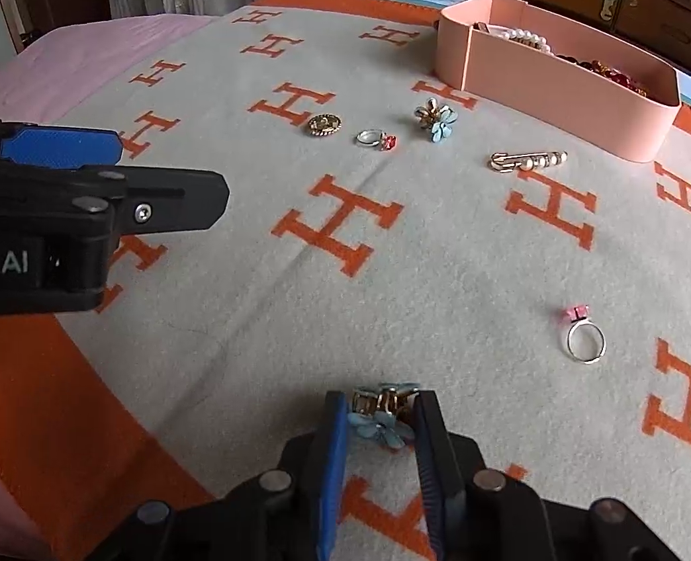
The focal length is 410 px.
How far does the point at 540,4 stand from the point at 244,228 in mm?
1142

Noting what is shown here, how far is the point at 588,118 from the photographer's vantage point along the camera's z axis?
20.3 centimetres

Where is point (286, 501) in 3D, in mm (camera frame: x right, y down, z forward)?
(-12, 43, 71)

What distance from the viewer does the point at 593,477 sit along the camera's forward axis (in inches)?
4.15

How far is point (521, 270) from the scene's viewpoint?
0.517 ft

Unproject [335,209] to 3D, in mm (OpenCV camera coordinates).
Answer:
(-5, -33, 184)

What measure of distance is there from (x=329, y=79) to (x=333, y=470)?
26.0 cm

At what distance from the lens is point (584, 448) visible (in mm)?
112

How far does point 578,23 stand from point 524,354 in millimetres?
304

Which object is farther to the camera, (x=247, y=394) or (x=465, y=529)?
(x=247, y=394)

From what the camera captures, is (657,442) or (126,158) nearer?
(657,442)

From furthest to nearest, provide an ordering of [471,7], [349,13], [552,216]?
[349,13], [471,7], [552,216]

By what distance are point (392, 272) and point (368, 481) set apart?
8.1 centimetres

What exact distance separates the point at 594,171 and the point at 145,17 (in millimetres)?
1252

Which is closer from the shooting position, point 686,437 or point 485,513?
point 485,513

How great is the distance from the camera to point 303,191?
0.631 feet

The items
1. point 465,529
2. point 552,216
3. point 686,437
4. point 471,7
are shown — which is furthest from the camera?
point 471,7

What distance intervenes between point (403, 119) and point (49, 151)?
0.625 ft

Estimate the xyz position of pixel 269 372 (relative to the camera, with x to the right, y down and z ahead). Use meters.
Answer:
(-0.027, 0.032, 0.138)

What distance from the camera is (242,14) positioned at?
40.0 centimetres

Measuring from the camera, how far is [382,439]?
121 mm

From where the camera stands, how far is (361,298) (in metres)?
0.154

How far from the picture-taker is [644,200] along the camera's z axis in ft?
0.599
